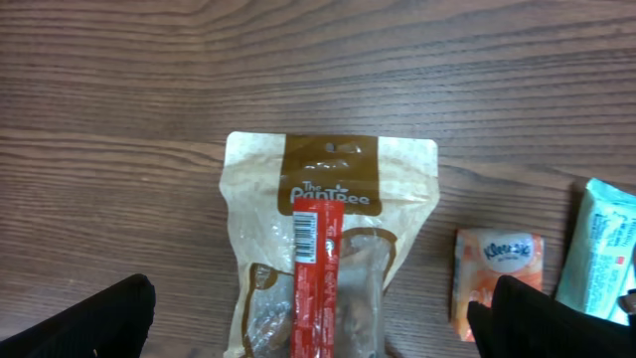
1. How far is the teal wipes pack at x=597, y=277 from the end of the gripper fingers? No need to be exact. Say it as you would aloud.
two hundred twenty-two millimetres
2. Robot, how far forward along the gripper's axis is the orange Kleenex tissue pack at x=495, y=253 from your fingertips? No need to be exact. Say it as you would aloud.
one hundred one millimetres
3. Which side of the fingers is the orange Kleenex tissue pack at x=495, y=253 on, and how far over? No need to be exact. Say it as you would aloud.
right: one hundred nineteen millimetres
